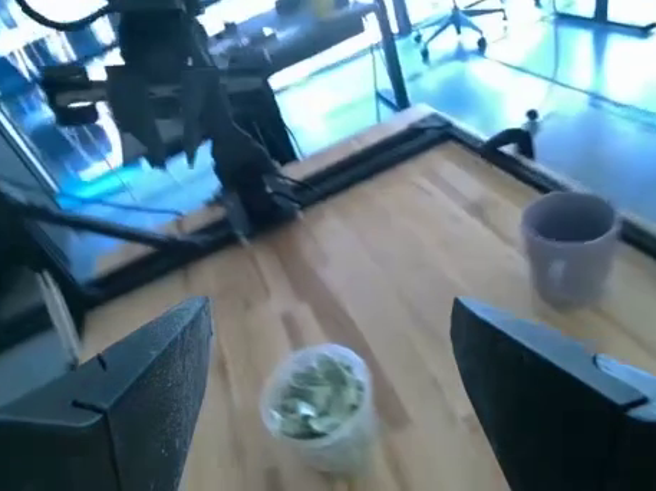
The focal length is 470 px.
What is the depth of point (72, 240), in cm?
75.3
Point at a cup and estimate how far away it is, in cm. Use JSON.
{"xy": [570, 220], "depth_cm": 49.7}
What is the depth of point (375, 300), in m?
0.597
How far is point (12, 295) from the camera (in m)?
0.781
